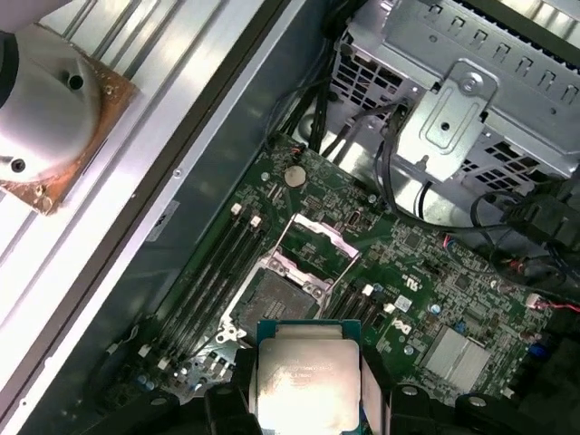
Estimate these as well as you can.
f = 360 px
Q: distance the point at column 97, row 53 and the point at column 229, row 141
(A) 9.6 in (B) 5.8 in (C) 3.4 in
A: (A)
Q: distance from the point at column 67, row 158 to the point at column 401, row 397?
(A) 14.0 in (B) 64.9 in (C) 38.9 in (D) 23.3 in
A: (A)
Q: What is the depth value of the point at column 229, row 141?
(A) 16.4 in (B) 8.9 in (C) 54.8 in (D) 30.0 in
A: (B)
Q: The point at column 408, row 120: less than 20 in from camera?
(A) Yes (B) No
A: (A)
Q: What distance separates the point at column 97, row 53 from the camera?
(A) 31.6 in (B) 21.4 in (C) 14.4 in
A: (C)
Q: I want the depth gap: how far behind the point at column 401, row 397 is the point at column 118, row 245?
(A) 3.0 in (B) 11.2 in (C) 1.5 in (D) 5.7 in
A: (A)
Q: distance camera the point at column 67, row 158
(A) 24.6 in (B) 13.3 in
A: (B)
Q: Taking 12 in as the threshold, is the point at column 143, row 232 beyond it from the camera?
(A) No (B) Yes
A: (A)
